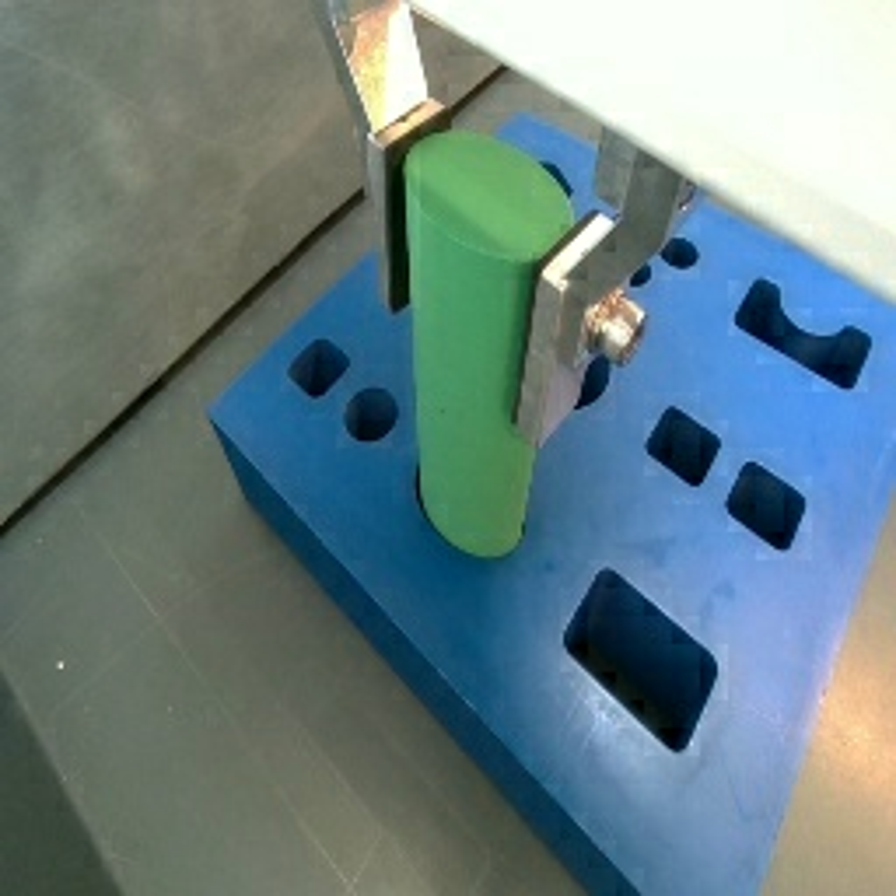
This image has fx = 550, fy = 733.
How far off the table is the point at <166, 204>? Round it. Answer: 5 cm
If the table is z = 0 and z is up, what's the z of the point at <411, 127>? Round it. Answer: 15 cm
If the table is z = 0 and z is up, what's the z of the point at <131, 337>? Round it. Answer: 2 cm
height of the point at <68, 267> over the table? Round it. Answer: 5 cm
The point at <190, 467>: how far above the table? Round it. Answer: 0 cm
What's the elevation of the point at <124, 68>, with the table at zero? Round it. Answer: 9 cm
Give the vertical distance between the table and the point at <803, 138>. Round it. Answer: 19 cm
